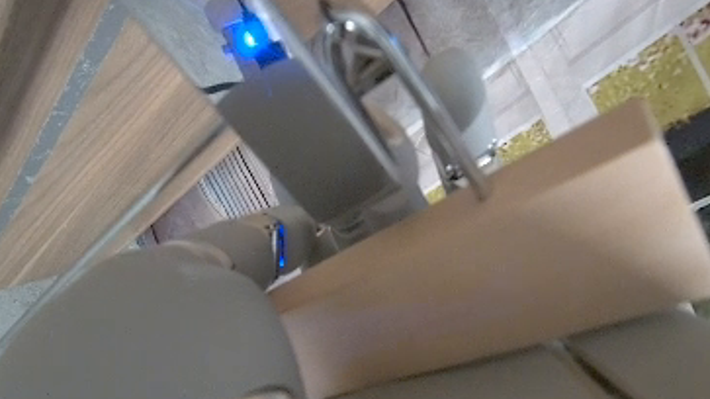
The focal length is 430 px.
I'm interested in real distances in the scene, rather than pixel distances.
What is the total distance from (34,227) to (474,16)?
22.60 inches

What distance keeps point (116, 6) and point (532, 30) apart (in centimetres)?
34.8

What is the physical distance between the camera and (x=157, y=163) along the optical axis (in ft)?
1.864

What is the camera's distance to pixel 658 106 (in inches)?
14.61

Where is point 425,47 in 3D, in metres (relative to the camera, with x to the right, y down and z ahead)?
(0.076, -0.146, 0.490)

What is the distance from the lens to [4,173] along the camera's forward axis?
0.424 metres

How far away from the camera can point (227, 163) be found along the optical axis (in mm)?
687

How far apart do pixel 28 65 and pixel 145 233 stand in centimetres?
50.5

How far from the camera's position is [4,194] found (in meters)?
0.458

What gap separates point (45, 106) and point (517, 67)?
418 mm

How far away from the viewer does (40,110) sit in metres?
0.372

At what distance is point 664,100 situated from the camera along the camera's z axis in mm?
368

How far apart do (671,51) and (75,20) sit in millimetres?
444

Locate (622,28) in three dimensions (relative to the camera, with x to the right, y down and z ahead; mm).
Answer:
(225, -129, 384)

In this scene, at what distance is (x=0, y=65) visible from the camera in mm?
313

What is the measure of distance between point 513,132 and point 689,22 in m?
0.150

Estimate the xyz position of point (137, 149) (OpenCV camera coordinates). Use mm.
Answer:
(-248, -50, 510)

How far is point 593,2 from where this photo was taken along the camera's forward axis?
39.6 cm
